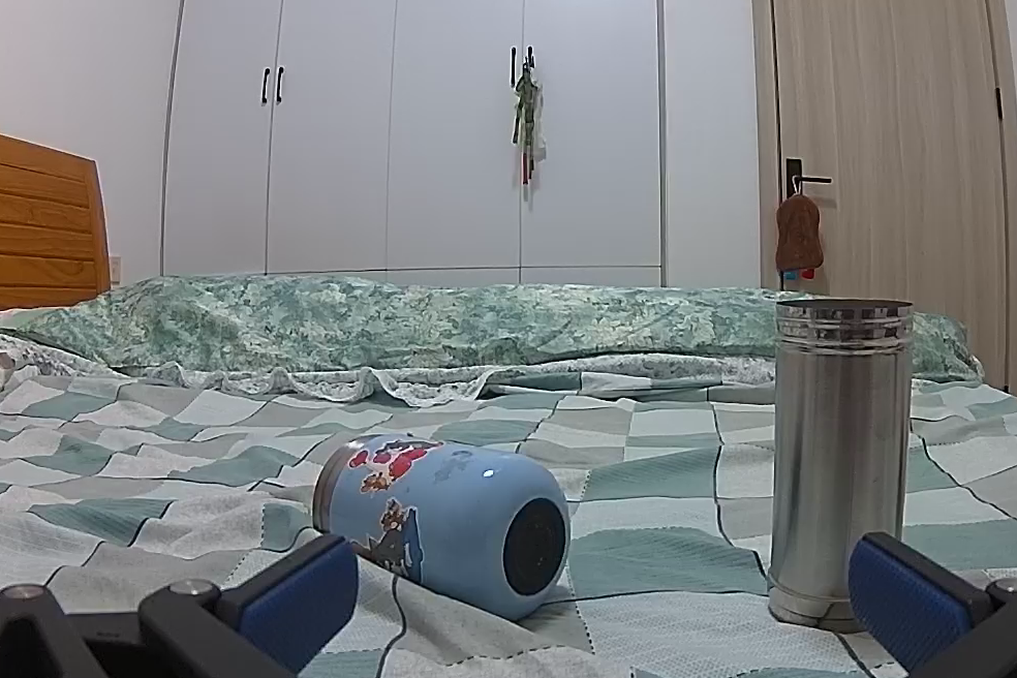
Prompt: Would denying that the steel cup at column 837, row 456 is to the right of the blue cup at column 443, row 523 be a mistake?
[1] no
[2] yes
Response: 2

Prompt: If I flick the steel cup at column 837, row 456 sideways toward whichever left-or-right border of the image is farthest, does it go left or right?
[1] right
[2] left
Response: 2

